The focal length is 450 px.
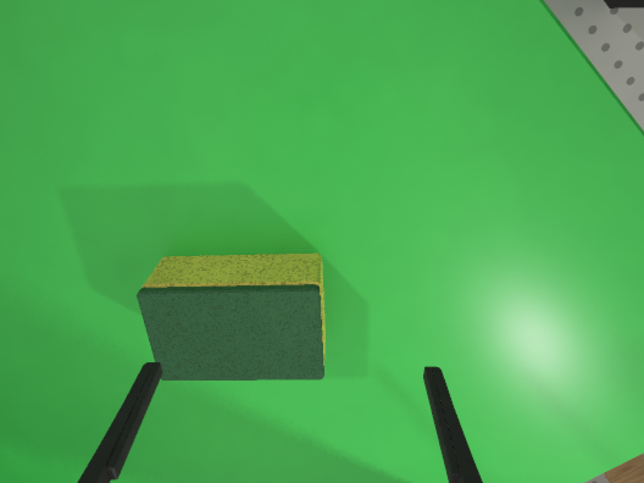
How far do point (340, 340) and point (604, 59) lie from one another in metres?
0.930

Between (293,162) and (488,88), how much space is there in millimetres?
104

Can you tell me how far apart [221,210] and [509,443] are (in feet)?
0.888

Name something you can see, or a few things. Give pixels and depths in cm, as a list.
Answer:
- sponge (237,317): 23.6 cm

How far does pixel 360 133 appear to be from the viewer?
0.230 metres

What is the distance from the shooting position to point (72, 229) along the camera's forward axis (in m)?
0.261

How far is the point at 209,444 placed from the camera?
1.128 feet

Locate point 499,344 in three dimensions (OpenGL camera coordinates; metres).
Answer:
(0.115, -0.067, -0.290)

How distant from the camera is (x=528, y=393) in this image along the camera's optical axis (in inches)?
12.16

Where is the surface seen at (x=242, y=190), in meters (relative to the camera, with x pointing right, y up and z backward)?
(-0.044, 0.028, -0.246)

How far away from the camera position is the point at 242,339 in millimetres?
243

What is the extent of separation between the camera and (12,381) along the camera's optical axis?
319 mm

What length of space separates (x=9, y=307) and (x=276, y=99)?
0.734 feet

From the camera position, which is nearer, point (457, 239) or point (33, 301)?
point (457, 239)

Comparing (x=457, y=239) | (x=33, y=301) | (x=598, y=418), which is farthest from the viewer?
(x=598, y=418)

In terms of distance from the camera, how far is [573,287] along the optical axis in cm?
26.8

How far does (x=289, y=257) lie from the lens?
0.843ft
